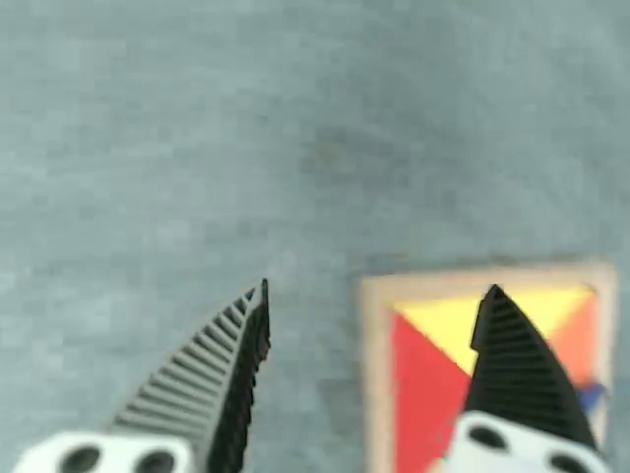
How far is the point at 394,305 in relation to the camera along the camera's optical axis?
0.191 metres

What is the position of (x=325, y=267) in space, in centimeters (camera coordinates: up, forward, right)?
(-1.3, 19.2, 0.5)

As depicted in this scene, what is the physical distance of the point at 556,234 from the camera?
0.207 meters

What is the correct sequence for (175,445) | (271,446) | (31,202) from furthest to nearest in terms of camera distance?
(271,446), (31,202), (175,445)

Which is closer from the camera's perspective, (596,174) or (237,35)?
(237,35)

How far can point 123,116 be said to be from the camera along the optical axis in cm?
17.0

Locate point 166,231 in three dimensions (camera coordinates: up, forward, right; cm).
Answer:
(0.2, 17.9, -5.9)

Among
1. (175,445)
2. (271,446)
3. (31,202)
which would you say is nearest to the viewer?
(175,445)

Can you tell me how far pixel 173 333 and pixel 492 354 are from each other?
5.18 inches

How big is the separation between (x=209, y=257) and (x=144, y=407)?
0.339ft

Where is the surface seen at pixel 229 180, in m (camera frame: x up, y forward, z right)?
(0.023, 0.180, -0.034)

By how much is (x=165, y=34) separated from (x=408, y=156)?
0.352 feet

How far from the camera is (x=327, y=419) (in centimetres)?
20.4

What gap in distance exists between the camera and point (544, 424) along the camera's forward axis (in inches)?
3.06

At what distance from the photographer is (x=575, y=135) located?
20.1 centimetres

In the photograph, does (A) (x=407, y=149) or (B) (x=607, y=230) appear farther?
(B) (x=607, y=230)

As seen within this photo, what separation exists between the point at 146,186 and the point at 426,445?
167mm

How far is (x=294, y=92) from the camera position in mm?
179

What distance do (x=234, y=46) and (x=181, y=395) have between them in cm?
13.6

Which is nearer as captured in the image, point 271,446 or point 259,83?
point 259,83

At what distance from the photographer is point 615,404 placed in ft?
0.754

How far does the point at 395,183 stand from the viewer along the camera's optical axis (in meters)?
0.192

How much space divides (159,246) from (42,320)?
5.3cm
